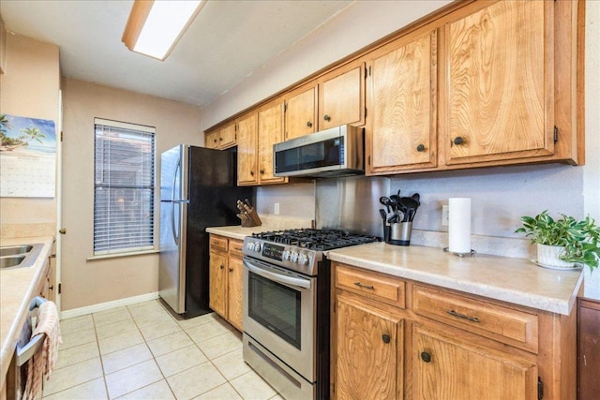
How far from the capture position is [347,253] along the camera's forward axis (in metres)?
1.48

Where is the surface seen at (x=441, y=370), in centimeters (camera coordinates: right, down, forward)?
(57, 69, 108)

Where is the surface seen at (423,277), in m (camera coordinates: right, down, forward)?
(0.52, 0.33, 1.12)

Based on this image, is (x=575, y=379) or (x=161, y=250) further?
(x=161, y=250)

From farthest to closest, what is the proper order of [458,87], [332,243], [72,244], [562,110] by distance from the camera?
[72,244], [332,243], [458,87], [562,110]

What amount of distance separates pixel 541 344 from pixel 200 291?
9.18ft

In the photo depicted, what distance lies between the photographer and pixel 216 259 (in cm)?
276

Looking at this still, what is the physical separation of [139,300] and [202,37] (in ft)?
9.85

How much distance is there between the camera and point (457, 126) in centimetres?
136

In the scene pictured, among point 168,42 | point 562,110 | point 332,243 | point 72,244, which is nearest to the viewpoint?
point 562,110

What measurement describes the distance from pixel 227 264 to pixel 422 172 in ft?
6.15

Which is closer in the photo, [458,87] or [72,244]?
[458,87]

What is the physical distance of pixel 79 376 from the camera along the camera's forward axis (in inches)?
74.3

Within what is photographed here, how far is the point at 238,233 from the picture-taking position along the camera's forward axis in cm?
238

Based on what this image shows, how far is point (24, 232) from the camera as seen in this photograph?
217 cm

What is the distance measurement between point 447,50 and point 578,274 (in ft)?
3.87

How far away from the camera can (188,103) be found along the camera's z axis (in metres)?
3.67

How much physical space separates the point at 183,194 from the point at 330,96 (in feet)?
5.84

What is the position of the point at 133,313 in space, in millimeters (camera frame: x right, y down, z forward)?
(-1837, 1252, 2947)

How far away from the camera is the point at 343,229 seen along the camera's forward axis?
85.8 inches

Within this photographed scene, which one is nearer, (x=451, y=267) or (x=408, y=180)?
(x=451, y=267)

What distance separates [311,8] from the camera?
1.84 m

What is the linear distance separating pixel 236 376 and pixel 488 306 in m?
1.71
